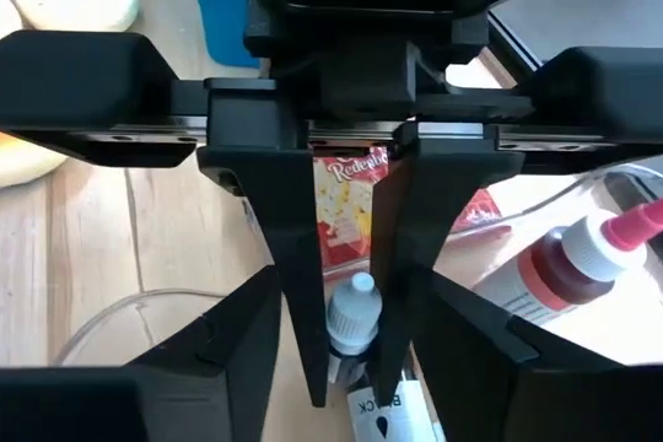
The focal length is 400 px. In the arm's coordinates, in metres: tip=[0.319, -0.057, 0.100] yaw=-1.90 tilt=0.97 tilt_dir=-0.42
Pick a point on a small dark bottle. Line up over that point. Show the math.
Small dark bottle: at (351, 322)
Going straight down, the gripper lands at: (351, 286)
Gap right in the picture ~ 0.001 m
Gap up in the picture ~ -0.008 m
Picture right, in the arm's axes = (cos(yaw), sin(yaw)) = (cos(-1.90), sin(-1.90)) = (-0.323, -0.946)
Picture up, in the arm's axes = (-sin(yaw), cos(yaw)) = (0.946, -0.323)
Move = gap right * picture right + gap up * picture up = 0.001 * (-0.323, -0.946) + (-0.008) * (0.946, -0.323) = (-0.008, 0.002) m
Target = tip + move = (0.319, -0.057) + (-0.008, 0.002) = (0.311, -0.055) m
Length of the move = sqrt((-0.008)**2 + 0.002**2) = 0.008 m
Lined up before the move (within 0.02 m)? 0.008 < 0.02, so yes
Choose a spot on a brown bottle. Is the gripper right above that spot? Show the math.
Brown bottle: at (561, 265)
Going straight down, the gripper lands at: (351, 286)
Gap right in the picture ~ 0.100 m
Gap up in the picture ~ 0.032 m
Picture right, in the arm's axes = (cos(yaw), sin(yaw)) = (cos(-1.90), sin(-1.90)) = (-0.323, -0.946)
Picture up, in the arm's axes = (-sin(yaw), cos(yaw)) = (0.946, -0.323)
Move = gap right * picture right + gap up * picture up = 0.100 * (-0.323, -0.946) + 0.032 * (0.946, -0.323) = (-0.002, -0.105) m
Target = tip + move = (0.319, -0.057) + (-0.002, -0.105) = (0.317, -0.162) m
Length of the move = sqrt((-0.002)**2 + (-0.105)**2) = 0.105 m
Lined up (within 0.02 m)? 0.105 >= 0.02, so no
